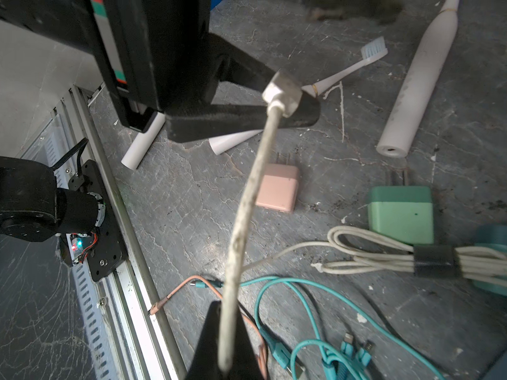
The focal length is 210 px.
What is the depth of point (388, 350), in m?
0.183
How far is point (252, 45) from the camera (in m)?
0.306
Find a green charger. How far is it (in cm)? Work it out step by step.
Pixel: (401, 214)
Opposite edges: (399, 186), (401, 241)
Size in the image = √((401 - 399)² + (241 - 186)²) = 55 px
True size ≈ 4.4 cm
Distance = focal length · true size / size in the image = 210 · 4.4 / 55 = 16.8 cm
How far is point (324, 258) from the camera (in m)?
0.217
